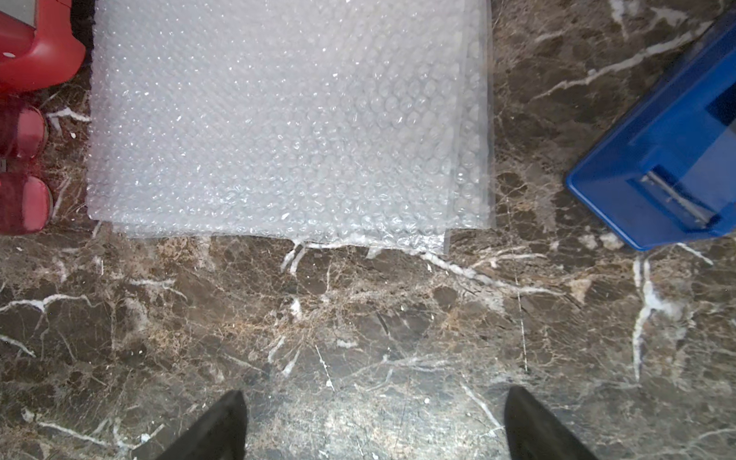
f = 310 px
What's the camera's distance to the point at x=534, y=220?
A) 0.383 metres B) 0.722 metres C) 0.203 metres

C

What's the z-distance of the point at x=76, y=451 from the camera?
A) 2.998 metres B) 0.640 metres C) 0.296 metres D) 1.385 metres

C

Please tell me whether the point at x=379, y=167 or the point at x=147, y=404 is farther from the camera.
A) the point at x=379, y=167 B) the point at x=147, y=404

B

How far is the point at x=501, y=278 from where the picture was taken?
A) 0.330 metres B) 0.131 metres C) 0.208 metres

C

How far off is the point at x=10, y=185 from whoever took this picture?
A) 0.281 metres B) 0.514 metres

A

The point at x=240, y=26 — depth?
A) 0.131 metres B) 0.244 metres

B

